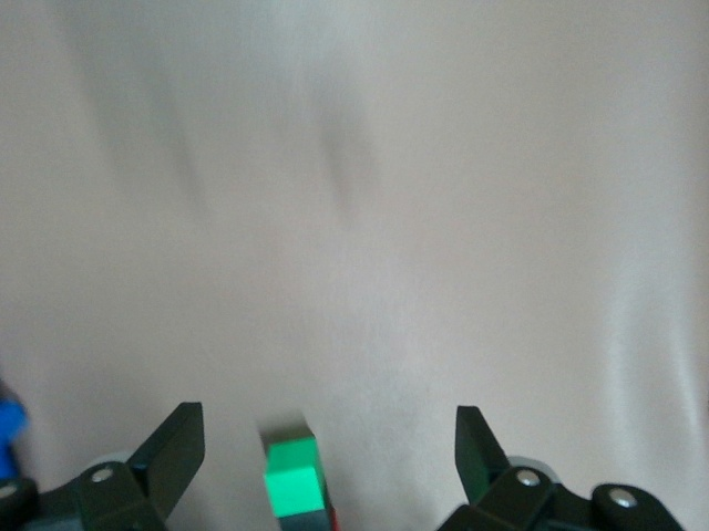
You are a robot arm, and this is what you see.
If the gripper were to line up with the green cube at [294, 476], would it shift left or right? Answer in JSON.
Answer:
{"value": "left"}
How far up or down in the gripper frame must the TCP shift to be aligned with the green cube at [294, 476] in centimetres? Answer in JSON. Positive means up.
Answer:
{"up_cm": -8.6}
Given the gripper's current pointing direction, how far ahead of the fingertips is the green cube at [294, 476] in centimetres? Answer in JSON.
Answer:
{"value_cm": 11.5}
